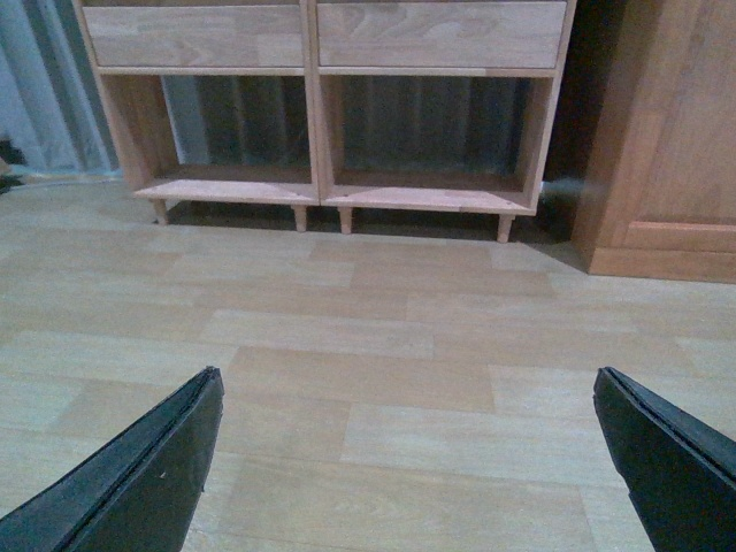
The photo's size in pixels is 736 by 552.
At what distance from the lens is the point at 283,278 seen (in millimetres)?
1126

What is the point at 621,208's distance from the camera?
3.472 feet

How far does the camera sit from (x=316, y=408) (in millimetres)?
786

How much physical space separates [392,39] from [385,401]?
79.4 cm

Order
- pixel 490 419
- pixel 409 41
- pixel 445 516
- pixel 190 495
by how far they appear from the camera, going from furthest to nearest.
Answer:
pixel 409 41 → pixel 490 419 → pixel 445 516 → pixel 190 495

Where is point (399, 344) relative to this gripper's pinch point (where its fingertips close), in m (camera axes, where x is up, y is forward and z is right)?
(-0.106, 0.829, 0.057)

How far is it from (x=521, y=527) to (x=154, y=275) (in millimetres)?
976

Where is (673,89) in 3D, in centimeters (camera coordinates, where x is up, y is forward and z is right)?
(39.0, 92.0, 62.0)

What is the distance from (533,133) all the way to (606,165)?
0.21 meters

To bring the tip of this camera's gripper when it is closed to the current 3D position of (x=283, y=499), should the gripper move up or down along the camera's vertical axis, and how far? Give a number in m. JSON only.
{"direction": "down", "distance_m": 0.287}

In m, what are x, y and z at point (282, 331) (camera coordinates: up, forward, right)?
(-0.106, 0.963, -0.179)

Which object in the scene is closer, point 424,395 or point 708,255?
point 424,395

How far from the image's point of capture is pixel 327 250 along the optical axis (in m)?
1.24

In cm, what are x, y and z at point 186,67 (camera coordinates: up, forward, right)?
(52.4, 111.2, -44.3)

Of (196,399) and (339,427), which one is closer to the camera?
(196,399)

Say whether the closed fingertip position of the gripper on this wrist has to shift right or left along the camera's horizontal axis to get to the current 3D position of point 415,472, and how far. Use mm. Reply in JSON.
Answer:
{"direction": "right", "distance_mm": 63}

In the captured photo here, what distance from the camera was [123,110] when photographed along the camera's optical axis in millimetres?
1249

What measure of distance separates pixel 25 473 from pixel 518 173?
1.31 m

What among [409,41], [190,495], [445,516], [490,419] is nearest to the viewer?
[190,495]

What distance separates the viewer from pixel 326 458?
0.70 metres

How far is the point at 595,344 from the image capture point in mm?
924

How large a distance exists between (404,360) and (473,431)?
0.20 metres

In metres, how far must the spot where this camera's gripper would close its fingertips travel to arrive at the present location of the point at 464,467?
0.65

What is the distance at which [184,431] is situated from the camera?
82mm

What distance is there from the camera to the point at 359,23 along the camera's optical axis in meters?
1.02

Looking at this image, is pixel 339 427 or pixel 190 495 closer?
pixel 190 495
